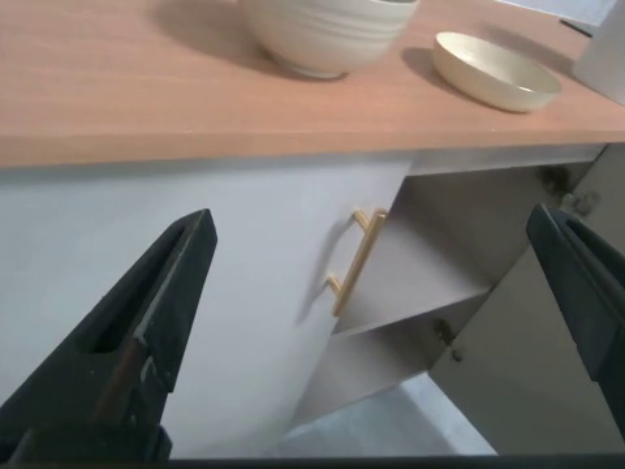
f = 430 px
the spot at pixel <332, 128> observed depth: 10.0 inches
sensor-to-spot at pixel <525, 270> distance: 27.2 inches
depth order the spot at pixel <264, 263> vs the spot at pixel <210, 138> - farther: the spot at pixel <264, 263>
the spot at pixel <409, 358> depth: 37.2 inches
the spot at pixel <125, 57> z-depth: 9.9 inches
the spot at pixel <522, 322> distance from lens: 28.2 inches
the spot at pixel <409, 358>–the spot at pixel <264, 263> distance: 26.5 inches
